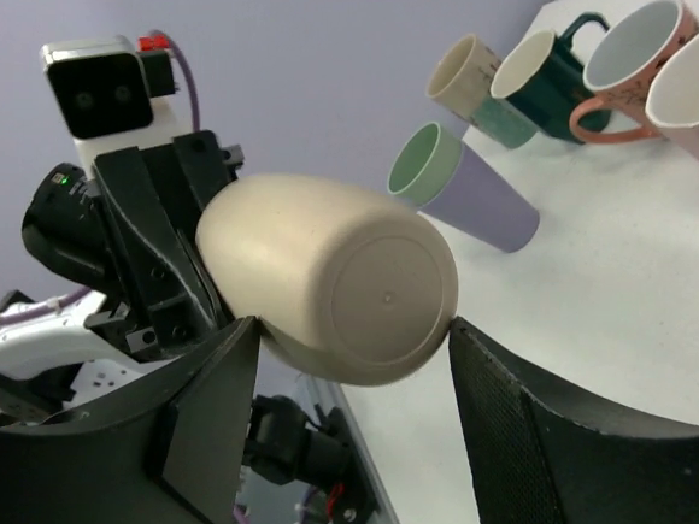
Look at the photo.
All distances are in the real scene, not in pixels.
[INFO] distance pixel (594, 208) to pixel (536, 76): 14.2 cm
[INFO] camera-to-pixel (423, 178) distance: 46.1 cm
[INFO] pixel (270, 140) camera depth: 76.4 cm
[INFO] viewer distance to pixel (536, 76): 45.7 cm
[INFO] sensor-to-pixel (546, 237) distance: 49.8 cm
